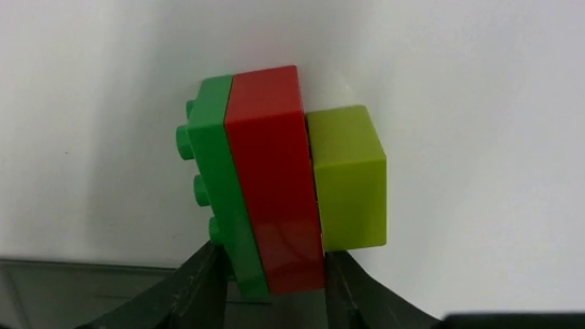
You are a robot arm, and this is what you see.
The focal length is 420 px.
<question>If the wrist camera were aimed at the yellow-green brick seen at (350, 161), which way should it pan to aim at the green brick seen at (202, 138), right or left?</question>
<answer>left</answer>
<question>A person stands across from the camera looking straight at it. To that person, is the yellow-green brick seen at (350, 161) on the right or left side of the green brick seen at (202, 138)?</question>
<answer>left</answer>
